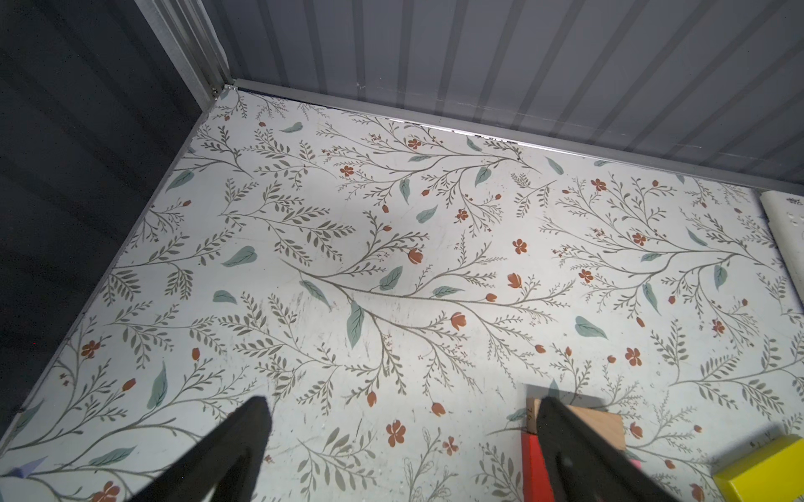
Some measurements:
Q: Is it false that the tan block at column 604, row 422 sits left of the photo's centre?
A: yes
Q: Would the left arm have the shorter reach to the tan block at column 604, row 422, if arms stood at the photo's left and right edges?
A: no
